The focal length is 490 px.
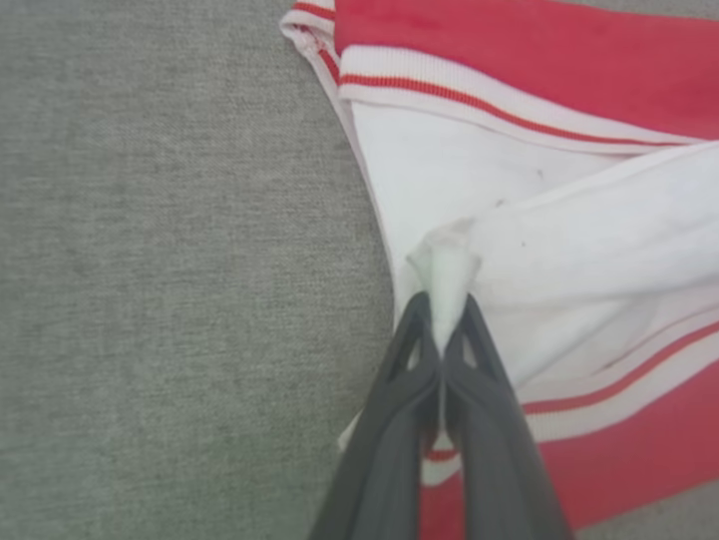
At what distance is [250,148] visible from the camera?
159mm

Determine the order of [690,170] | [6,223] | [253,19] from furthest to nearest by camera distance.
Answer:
[253,19] → [6,223] → [690,170]

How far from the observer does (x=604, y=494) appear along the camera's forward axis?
132mm

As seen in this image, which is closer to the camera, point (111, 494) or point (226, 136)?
point (111, 494)

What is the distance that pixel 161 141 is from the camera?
6.25 inches

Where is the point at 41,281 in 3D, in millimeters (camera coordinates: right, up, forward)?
(-83, -3, 146)

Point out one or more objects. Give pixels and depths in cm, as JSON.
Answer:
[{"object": "white sleeve", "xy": [651, 216], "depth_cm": 12.5}]

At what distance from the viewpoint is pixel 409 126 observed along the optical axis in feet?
0.50

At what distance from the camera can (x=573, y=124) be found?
6.17 inches

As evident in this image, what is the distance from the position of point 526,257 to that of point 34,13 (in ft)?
0.57

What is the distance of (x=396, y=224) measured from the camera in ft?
0.48

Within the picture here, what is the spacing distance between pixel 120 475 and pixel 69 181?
8.2 centimetres

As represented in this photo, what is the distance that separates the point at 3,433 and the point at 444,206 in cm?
12.7

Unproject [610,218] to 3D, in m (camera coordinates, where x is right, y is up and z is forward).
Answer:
(0.070, 0.015, 0.127)

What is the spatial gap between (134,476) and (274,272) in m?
0.06

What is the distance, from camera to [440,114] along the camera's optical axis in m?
0.15

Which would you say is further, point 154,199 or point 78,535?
point 154,199

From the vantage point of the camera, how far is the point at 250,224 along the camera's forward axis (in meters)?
0.15
